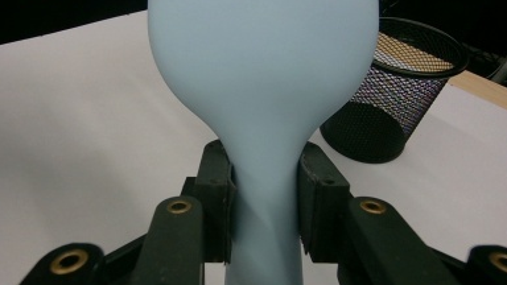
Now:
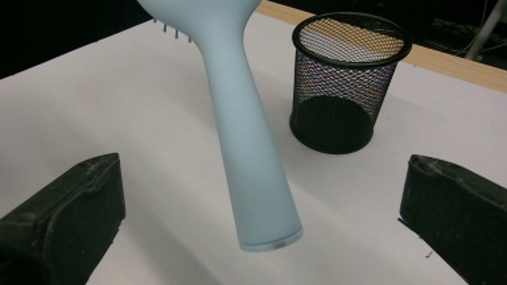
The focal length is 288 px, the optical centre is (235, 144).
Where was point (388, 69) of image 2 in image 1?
[440, 82]
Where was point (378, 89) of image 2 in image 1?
[423, 102]
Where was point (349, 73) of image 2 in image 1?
[400, 80]
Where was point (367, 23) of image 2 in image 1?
[420, 32]
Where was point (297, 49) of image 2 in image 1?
hidden
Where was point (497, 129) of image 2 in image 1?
out of view
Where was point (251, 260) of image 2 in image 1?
hidden
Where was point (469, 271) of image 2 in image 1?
on the gripper
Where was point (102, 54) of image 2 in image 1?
[131, 26]
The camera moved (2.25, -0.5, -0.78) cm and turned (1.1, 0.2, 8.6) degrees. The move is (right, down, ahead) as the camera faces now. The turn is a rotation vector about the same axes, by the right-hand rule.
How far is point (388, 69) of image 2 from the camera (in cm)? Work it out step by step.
In image 1: (440, 82)
Lens distortion: small
Corrected for the turn = (440, 82) rotated by (-1.1, -0.2, -8.6) degrees = (426, 58)
Disparity in x = 426 - 388 = 38 px
Pixels from centre = 426 - 235 = 191 px
Depth = (focal length * move right - pixels from centre * move ahead) / disparity = (288 * 2.25 - 191 * (-0.78)) / 38 = (648 - (-148.98)) / 38 = 796.98 / 38 = 21.0 cm
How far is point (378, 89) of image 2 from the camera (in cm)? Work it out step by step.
In image 1: (423, 102)
Lens distortion: small
Corrected for the turn = (423, 102) rotated by (-1.1, -0.2, -8.6) degrees = (413, 80)
Disparity in x = 413 - 378 = 35 px
Pixels from centre = 413 - 235 = 178 px
Depth = (focal length * move right - pixels from centre * move ahead) / disparity = (288 * 2.25 - 178 * (-0.78)) / 35 = (648 - (-138.84)) / 35 = 786.84 / 35 = 22.5 cm
